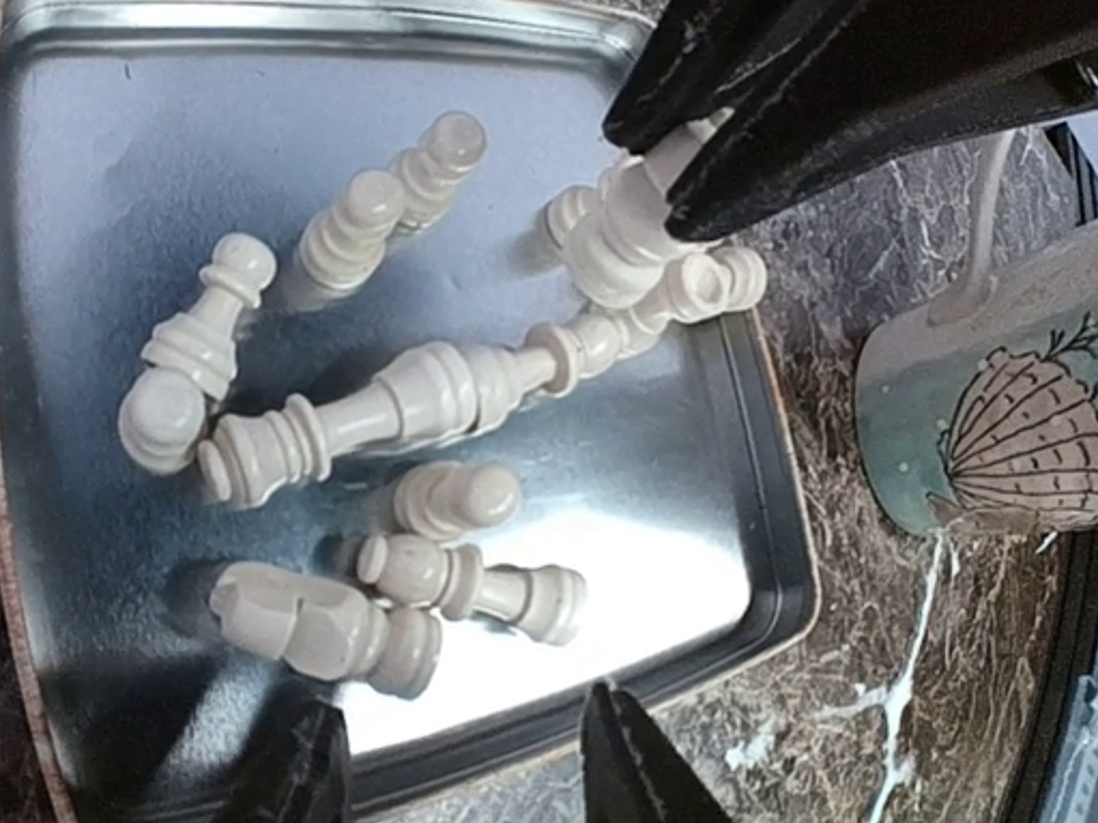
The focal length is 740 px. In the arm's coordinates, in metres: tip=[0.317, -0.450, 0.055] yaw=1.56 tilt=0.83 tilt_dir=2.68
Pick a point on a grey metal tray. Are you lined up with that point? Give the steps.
Grey metal tray: pixel (170, 108)
Going straight down, the gripper lands at: (405, 699)
Gap right in the picture ≈ -0.047 m
Gap up in the picture ≈ 0.110 m
Picture right, in the arm's axes = (cos(yaw), sin(yaw)) = (cos(1.56), sin(1.56)) = (0.011, 1.000)
Picture up, in the arm's axes = (-sin(yaw), cos(yaw)) = (-1.000, 0.011)
Move = gap right · picture right + gap up · picture up = -0.047 · (0.011, 1.000) + 0.110 · (-1.000, 0.011) = (-0.111, -0.046) m
New position = tip + move = (0.317, -0.450) + (-0.111, -0.046) = (0.206, -0.496) m
Distance to move = √((-0.111)² + (-0.046)²) = 0.120 m
Lined up (within 0.02 m)? 0.120 ≥ 0.02, so no
